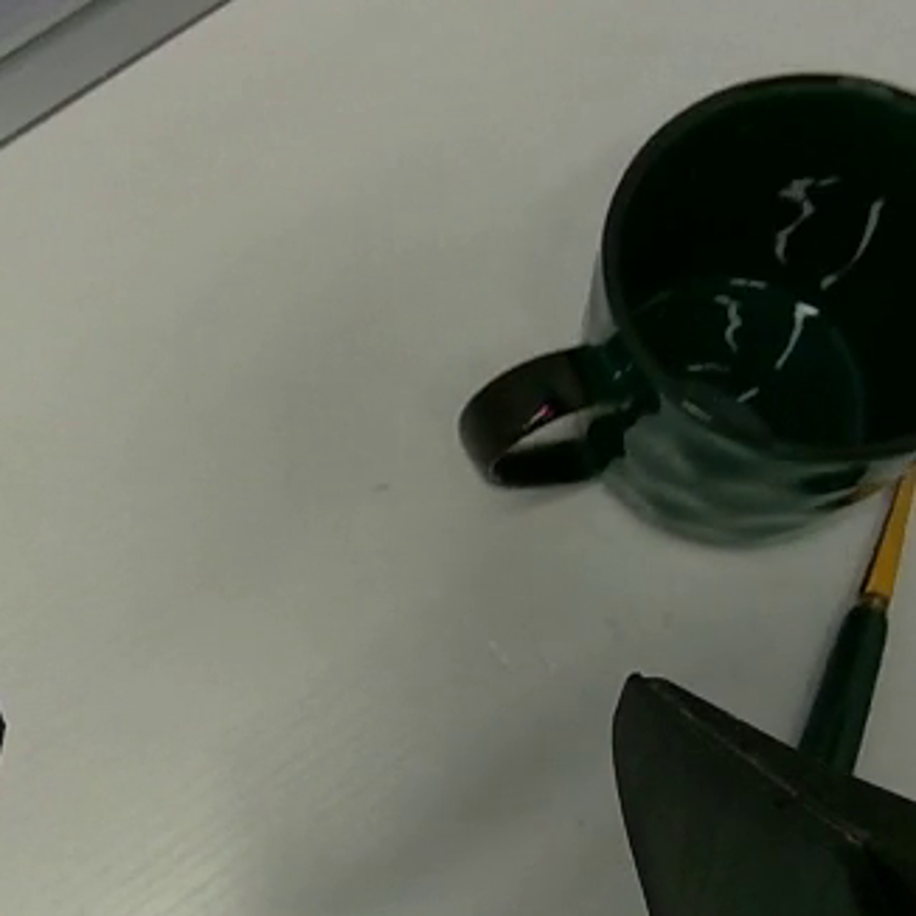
**Do you disagree or agree: the gripper isn't to the right of the dark green mug in the wrist camera image.**
Agree.

**Which way, left or right, is the correct direction to pan the camera to centre the dark green mug?**
Right.

